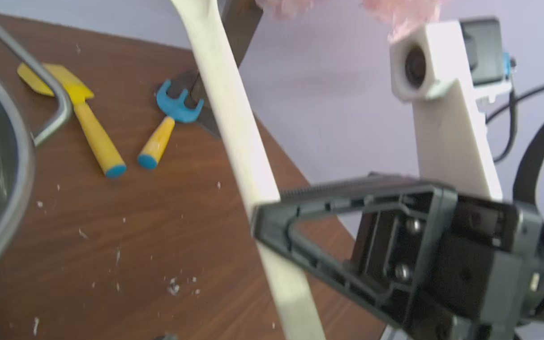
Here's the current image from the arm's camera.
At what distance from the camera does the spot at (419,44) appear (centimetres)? Roughly 15.2 centimetres from the viewpoint.
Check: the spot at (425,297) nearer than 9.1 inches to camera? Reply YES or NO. YES.
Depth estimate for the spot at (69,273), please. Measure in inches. Roughly 13.4 inches from the viewpoint.
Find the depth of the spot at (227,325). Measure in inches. 15.3 inches, roughly.
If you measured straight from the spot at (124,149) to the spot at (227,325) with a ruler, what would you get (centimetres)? Somewhere around 28.6 centimetres.
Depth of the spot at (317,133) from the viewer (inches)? 27.0 inches from the camera.
